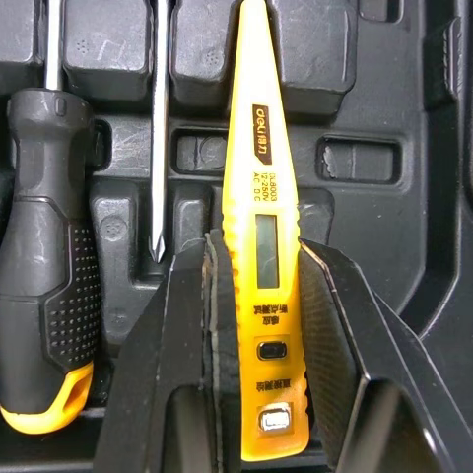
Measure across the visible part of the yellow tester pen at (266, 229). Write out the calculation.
Real size ≈ 1.8 cm
Edges: (223, 231), (299, 228)
Size in the image = √((299 − 223)² + (231 − 228)²) = 76 px
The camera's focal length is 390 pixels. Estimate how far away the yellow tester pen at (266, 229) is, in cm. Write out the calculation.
Distance = focal length × real size ÷ size in the image = 390 × 1.8 ÷ 76 = 9.2 cm
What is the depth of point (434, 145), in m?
0.121
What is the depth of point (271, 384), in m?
0.089
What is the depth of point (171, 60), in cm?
10.5
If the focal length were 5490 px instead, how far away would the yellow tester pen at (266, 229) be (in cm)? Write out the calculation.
Distance = focal length × real size ÷ size in the image = 5490 × 1.8 ÷ 76 = 130.0 cm
